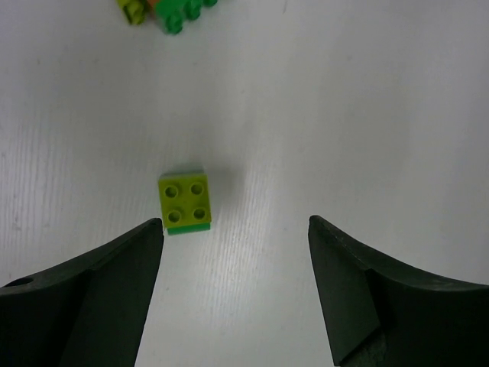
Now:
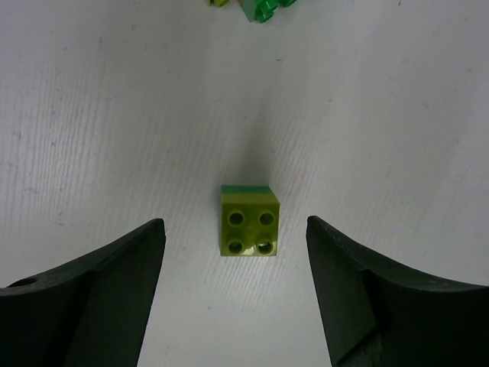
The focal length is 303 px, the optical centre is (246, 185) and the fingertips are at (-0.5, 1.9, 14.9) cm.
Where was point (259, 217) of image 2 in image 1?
[190, 188]
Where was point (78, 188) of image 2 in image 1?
[31, 193]
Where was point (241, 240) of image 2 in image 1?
[178, 210]
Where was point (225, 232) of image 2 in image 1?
[164, 206]
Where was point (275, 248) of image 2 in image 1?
[208, 213]
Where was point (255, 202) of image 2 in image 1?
[186, 177]
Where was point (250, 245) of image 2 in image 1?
[186, 213]
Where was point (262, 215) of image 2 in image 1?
[192, 186]
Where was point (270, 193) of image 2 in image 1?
[201, 172]
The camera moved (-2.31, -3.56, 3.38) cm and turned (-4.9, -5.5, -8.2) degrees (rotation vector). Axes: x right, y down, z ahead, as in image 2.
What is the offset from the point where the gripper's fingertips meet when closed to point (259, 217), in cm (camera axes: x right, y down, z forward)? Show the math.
In image 1: (190, 188)
Lens distortion: small
Without the rotation = (190, 188) rotated by (4.9, 5.5, 8.2) degrees = (221, 156)
Parallax in y = 156 - 217 = -61 px
Pixels from centre = 156 - 185 = -29 px
Depth = (focal length · move down - pixels from centre · move ahead) / parallax = (303 · (-3.56) - (-29) · 3.38) / (-61) = (-1078.68 - (-98.02)) / (-61) = -980.66 / (-61) = 16.1 cm
Right of the camera = (x - centre x) · depth / focal length = (259 - 246) · 16.1 / 303 = 0.7 cm
Down from the camera = (y - centre y) · depth / focal length = (217 - 185) · 16.1 / 303 = 1.7 cm
From the fingertips = (right, down, depth) - fingertips = (0.7, 1.7, 16.1) - (-0.5, 1.9, 14.9) = (1.2, -0.2, 1.2) cm
Between the fingers? maybe
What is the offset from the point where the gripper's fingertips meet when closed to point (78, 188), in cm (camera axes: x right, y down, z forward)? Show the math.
In image 1: (31, 193)
Lens distortion: small
Without the rotation = (31, 193) rotated by (4.9, 5.5, 8.2) degrees = (74, 140)
Parallax in y = 140 - 188 = -48 px
Pixels from centre = 140 - 185 = -45 px
Depth = (focal length · move down - pixels from centre · move ahead) / parallax = (303 · (-3.56) - (-45) · 3.38) / (-48) = (-1078.68 - (-152.1)) / (-48) = -926.58 / (-48) = 19.3 cm
Right of the camera = (x - centre x) · depth / focal length = (78 - 246) · 19.3 / 303 = -10.7 cm
Down from the camera = (y - centre y) · depth / focal length = (188 - 185) · 19.3 / 303 = 0.2 cm
From the fingertips = (right, down, depth) - fingertips = (-10.7, 0.2, 19.3) - (-0.5, 1.9, 14.9) = (-10.2, -1.7, 4.4) cm
Between the fingers? no
